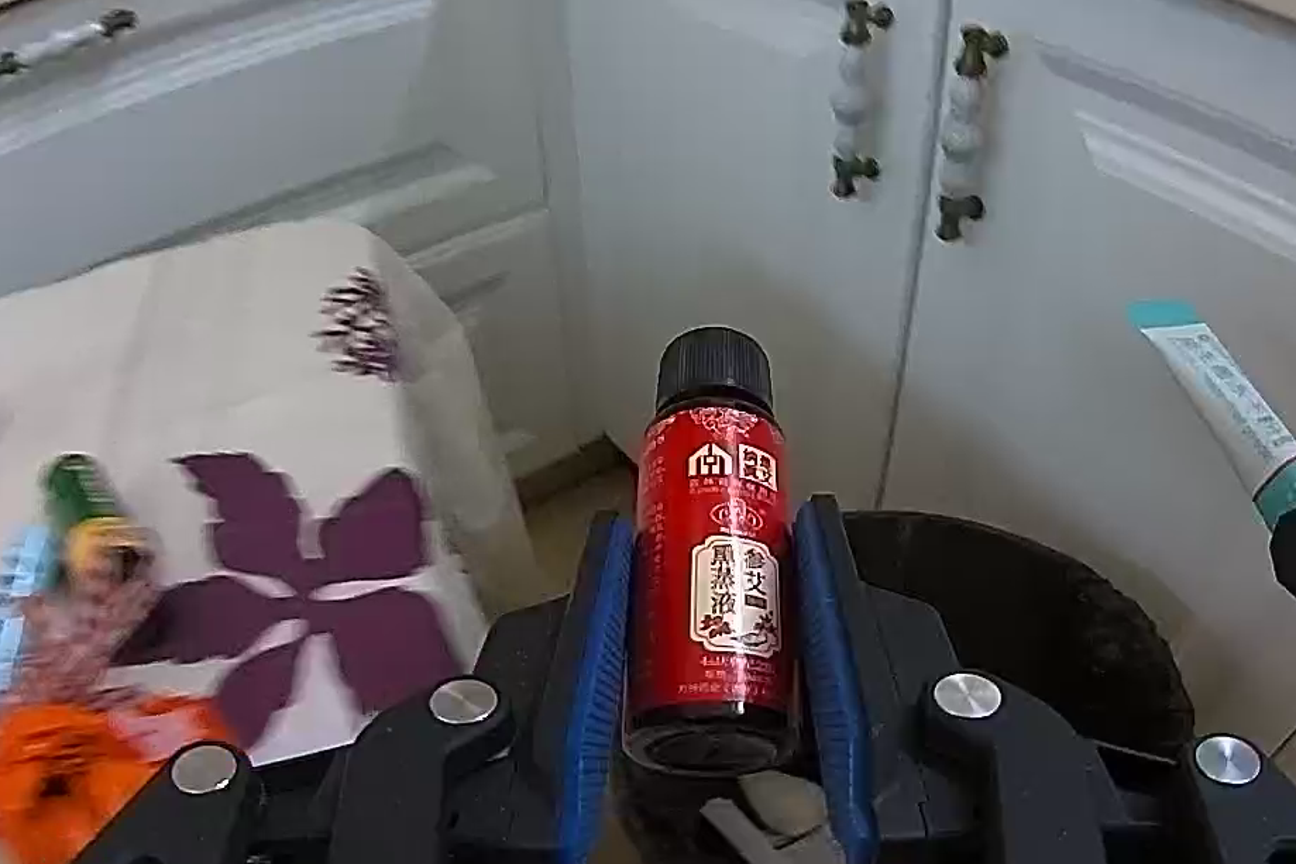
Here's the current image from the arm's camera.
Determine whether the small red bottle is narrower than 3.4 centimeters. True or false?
True
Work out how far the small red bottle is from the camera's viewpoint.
Roughly 9.9 centimeters from the viewpoint.
